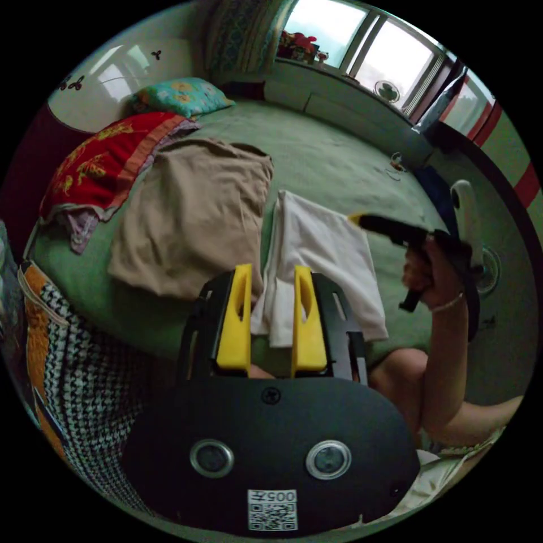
Operator: ok so the spot at pixel <246, 134> and the spot at pixel <317, 140>, which one is further away from the camera in this shot
Robot: the spot at pixel <317, 140>
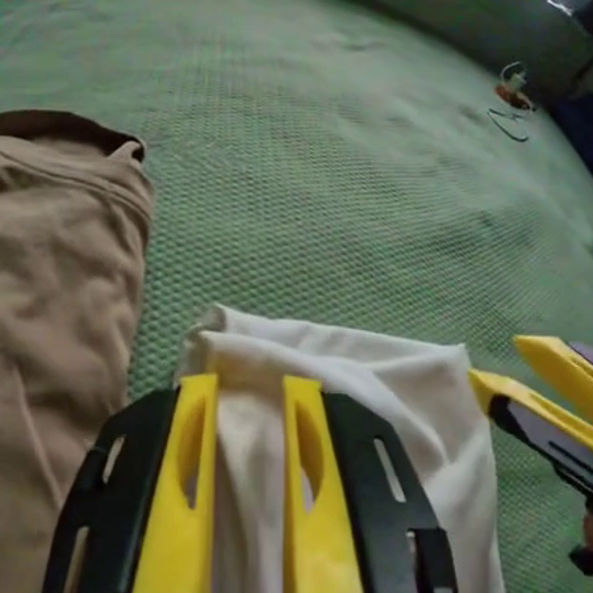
Operator: ok so the spot at pixel <109, 233> and the spot at pixel <520, 220>, which one is further away from the camera in this shot
Robot: the spot at pixel <520, 220>
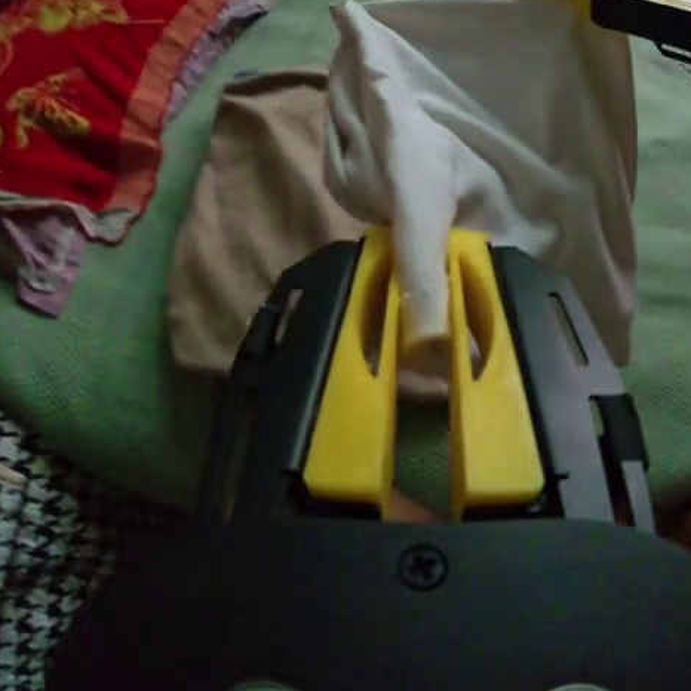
Operator: ok so the spot at pixel <229, 28> and the spot at pixel <129, 267>, which one is further away from the camera in this shot
Robot: the spot at pixel <229, 28>
